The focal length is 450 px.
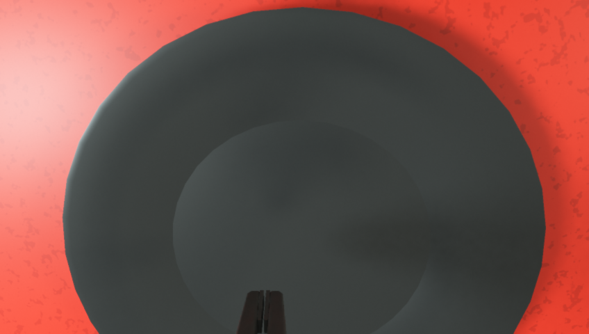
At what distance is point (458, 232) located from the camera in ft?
0.663

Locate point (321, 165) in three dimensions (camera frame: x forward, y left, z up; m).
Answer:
(0.199, -0.012, 0.001)

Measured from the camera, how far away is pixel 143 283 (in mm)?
215

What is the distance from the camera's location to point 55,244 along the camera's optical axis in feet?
0.725

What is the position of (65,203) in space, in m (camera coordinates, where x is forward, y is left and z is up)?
(0.195, 0.099, -0.016)

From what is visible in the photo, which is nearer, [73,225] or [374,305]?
[73,225]

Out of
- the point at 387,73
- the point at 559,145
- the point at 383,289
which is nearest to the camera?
the point at 387,73

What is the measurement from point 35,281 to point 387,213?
17.8cm

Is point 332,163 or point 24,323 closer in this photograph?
point 332,163

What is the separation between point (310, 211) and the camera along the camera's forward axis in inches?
8.11

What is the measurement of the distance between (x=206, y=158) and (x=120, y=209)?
0.045 meters

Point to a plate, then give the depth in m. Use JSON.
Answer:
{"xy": [303, 186], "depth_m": 0.202}

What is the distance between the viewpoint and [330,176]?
0.657ft

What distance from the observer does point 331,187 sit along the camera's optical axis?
20.2cm

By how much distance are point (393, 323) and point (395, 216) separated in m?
0.058

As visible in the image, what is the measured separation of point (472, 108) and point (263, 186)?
9.3 cm

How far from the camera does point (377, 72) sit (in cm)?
17.6

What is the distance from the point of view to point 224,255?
215 mm
